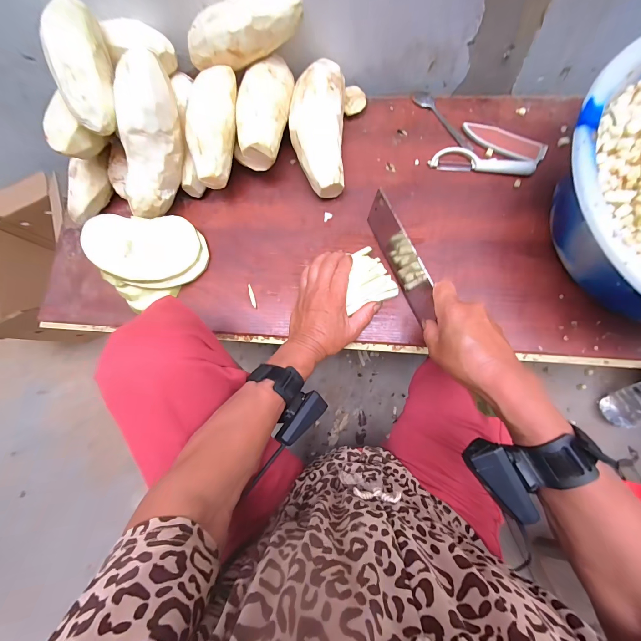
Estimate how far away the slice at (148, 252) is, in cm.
40.5
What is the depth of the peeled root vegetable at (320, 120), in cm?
42.7
